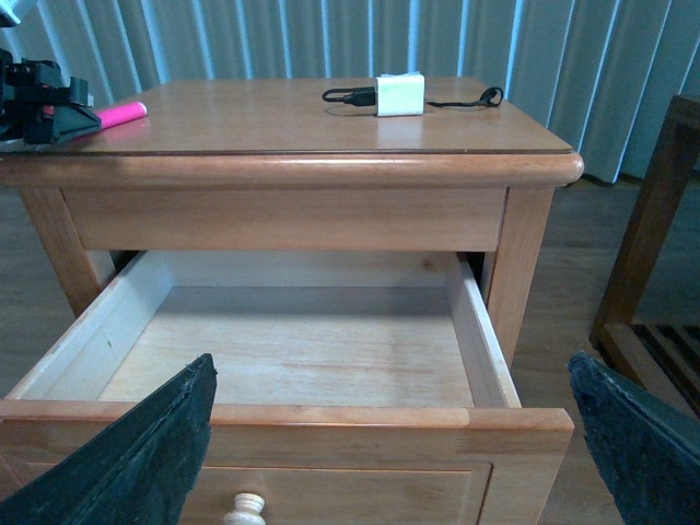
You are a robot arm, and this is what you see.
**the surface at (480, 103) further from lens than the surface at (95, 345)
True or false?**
true

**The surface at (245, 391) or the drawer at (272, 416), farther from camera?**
surface at (245, 391)

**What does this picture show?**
A wooden table with an empty drawer pulled out, a white block-shaped object with a black cable and a pink object on top, and a pleated curtain behind it.

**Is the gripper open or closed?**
It is open.

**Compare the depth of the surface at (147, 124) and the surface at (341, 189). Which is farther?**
surface at (147, 124)

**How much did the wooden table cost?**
Can't tell from the photo.

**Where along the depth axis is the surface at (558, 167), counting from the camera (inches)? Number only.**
12.9

